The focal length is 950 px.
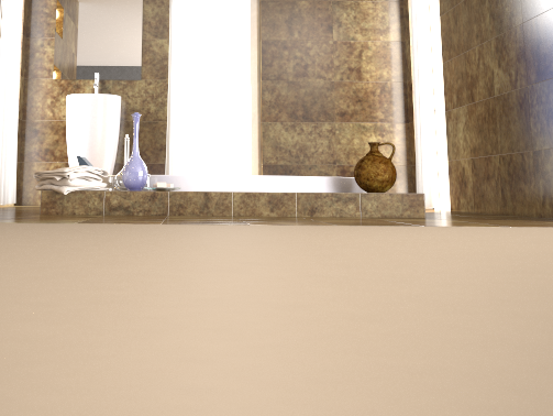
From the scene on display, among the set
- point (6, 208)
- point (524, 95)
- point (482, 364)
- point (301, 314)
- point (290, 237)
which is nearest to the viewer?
point (482, 364)

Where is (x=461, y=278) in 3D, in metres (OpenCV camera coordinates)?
(0.27, 0.10, 1.49)

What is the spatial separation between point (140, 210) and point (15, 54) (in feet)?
9.69

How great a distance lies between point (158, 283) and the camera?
1.34 m

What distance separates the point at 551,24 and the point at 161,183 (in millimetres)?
2211

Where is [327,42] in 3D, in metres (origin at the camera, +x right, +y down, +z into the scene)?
(0.46, -1.43, 8.37)

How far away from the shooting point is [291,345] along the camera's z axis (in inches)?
32.6

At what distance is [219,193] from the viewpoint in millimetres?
5100

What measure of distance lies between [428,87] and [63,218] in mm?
3954

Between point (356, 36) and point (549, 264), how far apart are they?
6.76m

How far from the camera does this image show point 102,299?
113 centimetres

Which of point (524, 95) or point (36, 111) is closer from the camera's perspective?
point (524, 95)

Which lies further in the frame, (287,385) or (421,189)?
(421,189)

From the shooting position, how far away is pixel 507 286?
1378mm

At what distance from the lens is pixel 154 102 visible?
27.0ft

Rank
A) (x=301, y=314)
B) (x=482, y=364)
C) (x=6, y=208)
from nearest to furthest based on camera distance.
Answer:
1. (x=482, y=364)
2. (x=301, y=314)
3. (x=6, y=208)

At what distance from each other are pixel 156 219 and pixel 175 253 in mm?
2379

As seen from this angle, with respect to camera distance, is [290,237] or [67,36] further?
[67,36]

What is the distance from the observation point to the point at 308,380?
2.23 ft

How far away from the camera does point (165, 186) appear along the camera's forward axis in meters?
5.06

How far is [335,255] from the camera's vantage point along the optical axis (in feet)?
6.51

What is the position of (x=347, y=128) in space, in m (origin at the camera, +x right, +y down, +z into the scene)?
(0.62, -0.68, 8.39)

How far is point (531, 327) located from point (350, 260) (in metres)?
0.90
